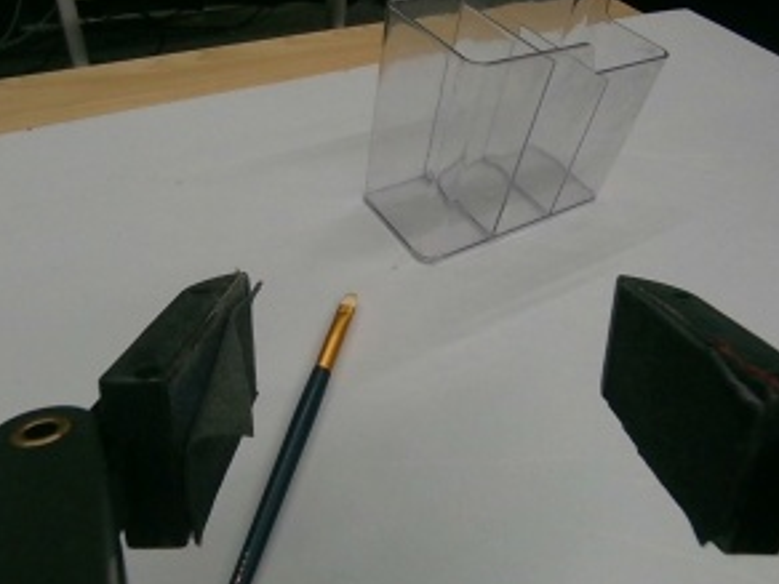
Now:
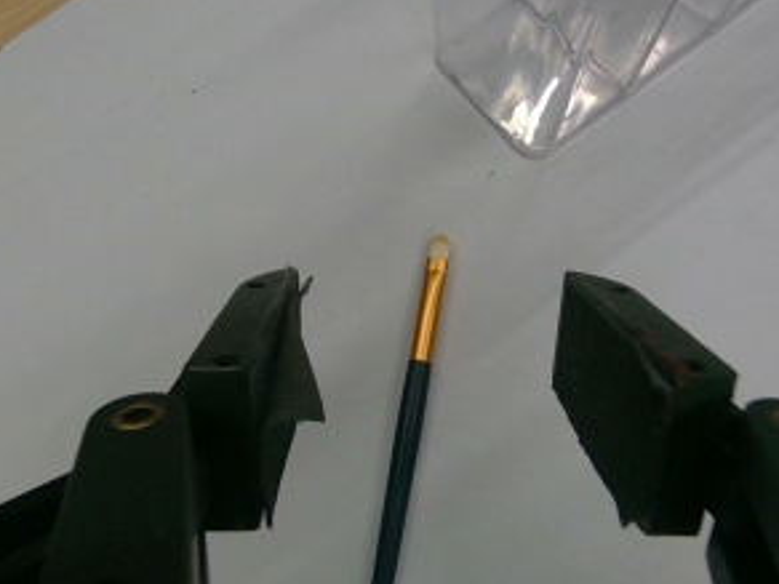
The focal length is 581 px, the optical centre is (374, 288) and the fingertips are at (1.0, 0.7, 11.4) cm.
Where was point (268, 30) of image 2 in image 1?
[246, 160]
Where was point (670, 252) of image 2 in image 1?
[519, 334]
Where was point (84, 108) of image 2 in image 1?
[85, 174]
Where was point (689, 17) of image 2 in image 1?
[531, 205]
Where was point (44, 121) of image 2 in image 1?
[48, 175]
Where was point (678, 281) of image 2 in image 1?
[525, 352]
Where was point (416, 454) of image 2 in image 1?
[307, 437]
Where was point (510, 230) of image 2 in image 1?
[404, 302]
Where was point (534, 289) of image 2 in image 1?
[420, 341]
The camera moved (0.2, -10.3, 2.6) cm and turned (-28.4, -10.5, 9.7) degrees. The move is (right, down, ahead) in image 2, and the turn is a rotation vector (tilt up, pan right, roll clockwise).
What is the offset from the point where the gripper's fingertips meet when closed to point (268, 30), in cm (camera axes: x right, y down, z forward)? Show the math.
Match in image 1: (246, 160)
Lens distortion: small
Corrected for the turn = (246, 160) rotated by (28.4, 10.5, -9.7) degrees = (284, -178)
Parallax in y = -178 − 30 = -208 px
Pixels from centre = -178 − 288 = -466 px
Depth = (focal length × move down − pixels from centre × move ahead) ÷ parallax = (581 × (-10.3) − (-466) × 2.6) ÷ (-208) = (-5984.3 − (-1211.6)) ÷ (-208) = -4772.7 ÷ (-208) = 22.9 cm
Right of the camera = (x − centre x) × depth ÷ focal length = (268 − 374) × 22.9 ÷ 581 = -4.2 cm
Down from the camera = (y − centre y) × depth ÷ focal length = (30 − 288) × 22.9 ÷ 581 = -10.2 cm
Offset = (right, down, depth) − fingertips = (-4.2, -10.2, 22.9) − (1.0, 0.7, 11.4) = (-5.2, -10.9, 11.5) cm
Is that point where the fingertips would close? no
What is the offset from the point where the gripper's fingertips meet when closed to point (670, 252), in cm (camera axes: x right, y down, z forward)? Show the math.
Match in image 1: (519, 334)
Lens distortion: small
Corrected for the turn = (519, 334) rotated by (28.4, 10.5, -9.7) degrees = (643, -18)
Parallax in y = -18 − 252 = -270 px
Pixels from centre = -18 − 288 = -306 px
Depth = (focal length × move down − pixels from centre × move ahead) ÷ parallax = (581 × (-10.3) − (-306) × 2.6) ÷ (-270) = (-5984.3 − (-795.6)) ÷ (-270) = -5188.7 ÷ (-270) = 19.2 cm
Right of the camera = (x − centre x) × depth ÷ focal length = (670 − 374) × 19.2 ÷ 581 = 9.8 cm
Down from the camera = (y − centre y) × depth ÷ focal length = (252 − 288) × 19.2 ÷ 581 = -1.2 cm
Offset = (right, down, depth) − fingertips = (9.8, -1.2, 19.2) − (1.0, 0.7, 11.4) = (8.8, -1.9, 7.8) cm
Is that point where the fingertips would close? no
